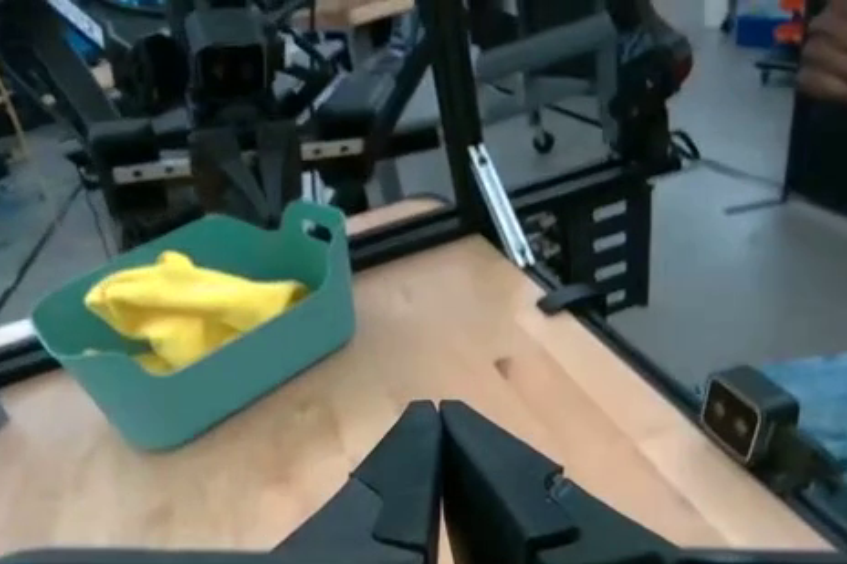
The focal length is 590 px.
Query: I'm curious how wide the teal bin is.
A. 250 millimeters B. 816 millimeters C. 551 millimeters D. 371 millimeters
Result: A
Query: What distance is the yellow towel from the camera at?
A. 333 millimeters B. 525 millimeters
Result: B
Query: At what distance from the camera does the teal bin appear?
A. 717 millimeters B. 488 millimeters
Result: B
